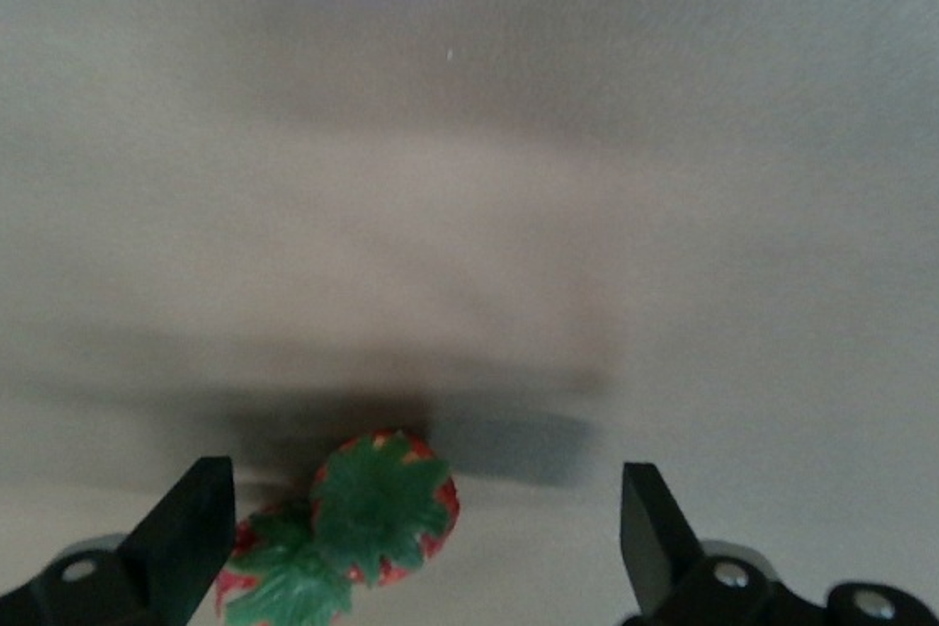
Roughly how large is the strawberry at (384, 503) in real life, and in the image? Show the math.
True size ≈ 2.9 cm
Edge pixels: (327, 560), (433, 455)
Size in pixels = √((433 − 327)² + (560 − 455)²) = 149 px
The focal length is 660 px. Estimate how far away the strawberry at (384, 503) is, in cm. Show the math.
Distance = focal length × true size ÷ size in pixels = 660 × 2.9 ÷ 149 = 12.8 cm
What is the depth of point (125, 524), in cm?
15.8
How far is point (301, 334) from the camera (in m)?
0.137
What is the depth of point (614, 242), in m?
0.132
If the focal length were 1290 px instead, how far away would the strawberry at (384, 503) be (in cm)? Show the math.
Distance = focal length × true size ÷ size in pixels = 1290 × 2.9 ÷ 149 = 25.1 cm
